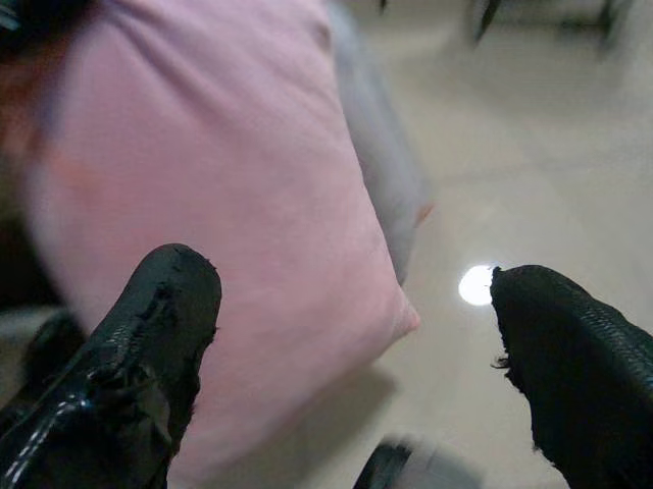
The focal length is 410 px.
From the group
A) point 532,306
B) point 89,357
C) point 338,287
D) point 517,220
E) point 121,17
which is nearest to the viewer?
point 89,357

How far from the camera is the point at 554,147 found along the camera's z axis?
862 millimetres

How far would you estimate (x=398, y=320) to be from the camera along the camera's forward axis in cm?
40.7

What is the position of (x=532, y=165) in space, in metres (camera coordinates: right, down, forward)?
(0.424, -0.153, 0.842)

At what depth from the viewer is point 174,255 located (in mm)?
86

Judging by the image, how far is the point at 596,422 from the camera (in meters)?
0.069

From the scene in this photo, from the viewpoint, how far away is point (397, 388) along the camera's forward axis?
58.6 cm

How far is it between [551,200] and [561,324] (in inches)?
32.45

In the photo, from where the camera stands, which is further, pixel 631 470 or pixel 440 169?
pixel 440 169

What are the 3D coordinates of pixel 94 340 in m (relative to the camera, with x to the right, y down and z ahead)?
(-0.035, 0.015, 0.064)

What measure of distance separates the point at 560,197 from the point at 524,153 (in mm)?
124

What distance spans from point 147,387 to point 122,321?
1.1 centimetres

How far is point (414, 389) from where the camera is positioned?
1.911 ft

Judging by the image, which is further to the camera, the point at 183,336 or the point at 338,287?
the point at 338,287

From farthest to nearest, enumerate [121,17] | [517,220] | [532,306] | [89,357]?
[517,220] → [121,17] → [532,306] → [89,357]

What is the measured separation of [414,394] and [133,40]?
528 mm

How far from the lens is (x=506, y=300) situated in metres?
0.093

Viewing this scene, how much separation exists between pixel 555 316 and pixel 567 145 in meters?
0.937

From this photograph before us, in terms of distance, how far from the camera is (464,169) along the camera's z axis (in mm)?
854

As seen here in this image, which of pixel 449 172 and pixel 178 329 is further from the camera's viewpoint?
pixel 449 172

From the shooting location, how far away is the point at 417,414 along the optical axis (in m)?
0.561

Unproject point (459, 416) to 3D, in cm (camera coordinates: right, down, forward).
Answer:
(18.2, 23.4, 55.3)
